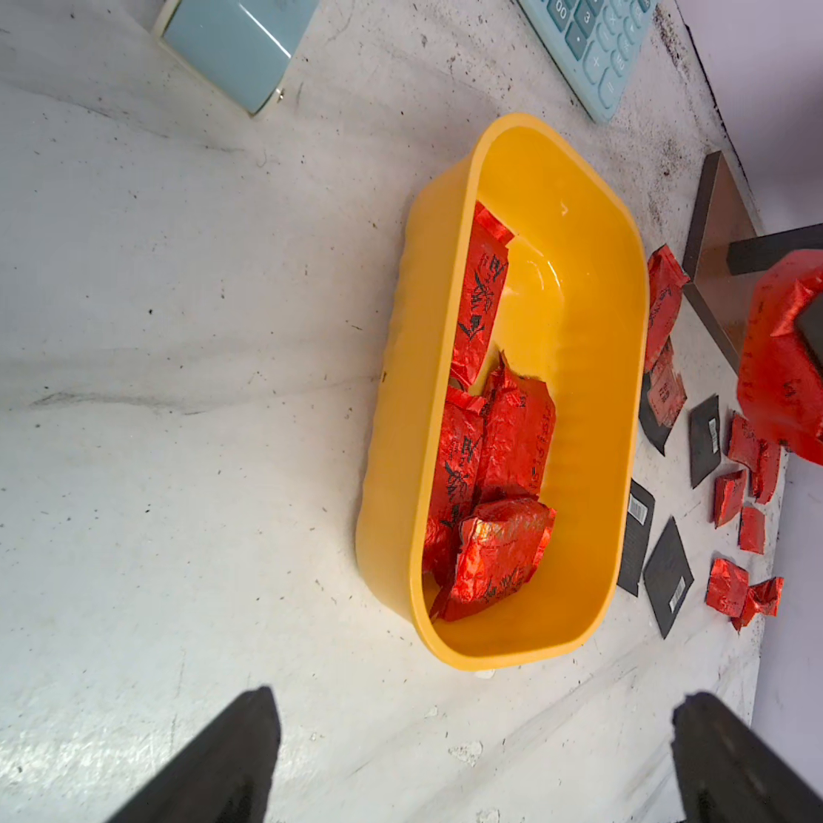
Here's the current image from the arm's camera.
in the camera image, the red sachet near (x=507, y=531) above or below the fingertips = above
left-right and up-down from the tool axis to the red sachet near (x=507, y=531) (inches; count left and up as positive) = -0.5, -2.9
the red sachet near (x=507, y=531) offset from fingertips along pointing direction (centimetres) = 15.3
